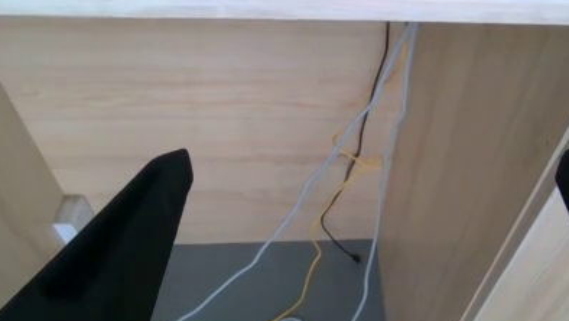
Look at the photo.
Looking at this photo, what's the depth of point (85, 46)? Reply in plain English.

About 85.9 cm from the camera.

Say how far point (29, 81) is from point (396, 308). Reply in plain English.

That's roughly 82.5 cm.

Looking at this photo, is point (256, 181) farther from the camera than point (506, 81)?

yes

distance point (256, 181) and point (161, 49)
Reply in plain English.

Straight line: 36.2 cm.

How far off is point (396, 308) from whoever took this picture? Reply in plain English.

Somewhere near 96.9 cm.

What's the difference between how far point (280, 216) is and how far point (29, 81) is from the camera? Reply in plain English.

Approximately 26.1 cm.

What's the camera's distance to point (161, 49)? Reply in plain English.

I'd estimate 85.7 cm.

